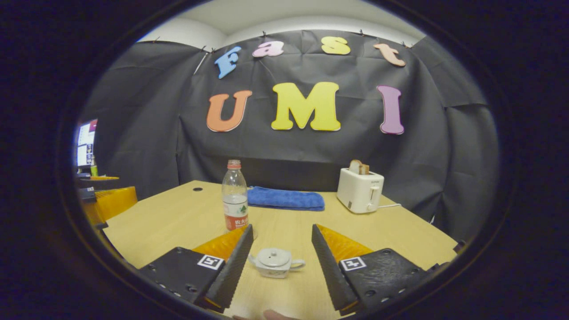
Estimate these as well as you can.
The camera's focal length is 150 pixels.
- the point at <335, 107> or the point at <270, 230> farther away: point at <335, 107>
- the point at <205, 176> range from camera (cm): 93.6
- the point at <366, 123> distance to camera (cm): 64.9
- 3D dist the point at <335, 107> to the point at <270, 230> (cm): 74.0
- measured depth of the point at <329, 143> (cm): 73.1
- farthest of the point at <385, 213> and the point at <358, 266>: point at <385, 213>
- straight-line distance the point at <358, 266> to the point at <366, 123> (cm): 80.2
